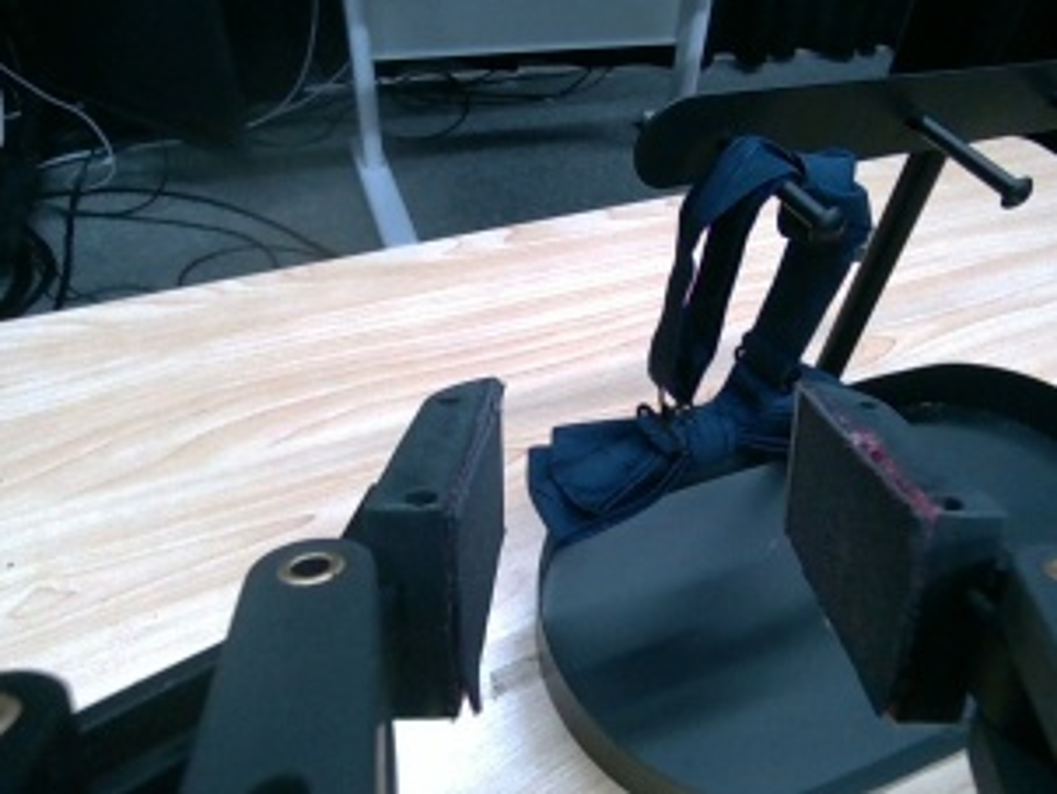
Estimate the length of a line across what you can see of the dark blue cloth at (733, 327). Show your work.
True size ≈ 12.4 cm
Endpoints: (614, 521), (841, 152)
Size in pixels = √((841 − 614)² + (521 − 152)²) = 433 px
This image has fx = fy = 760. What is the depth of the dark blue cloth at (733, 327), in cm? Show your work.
Depth = focal length × true size ÷ size in pixels = 760 × 12.4 ÷ 433 = 21.8 cm
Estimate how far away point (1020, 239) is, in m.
0.516
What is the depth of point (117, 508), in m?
0.317
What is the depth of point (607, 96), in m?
1.926
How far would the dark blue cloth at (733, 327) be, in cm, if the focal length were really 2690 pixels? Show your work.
Depth = focal length × true size ÷ size in pixels = 2690 × 12.4 ÷ 433 = 77.0 cm
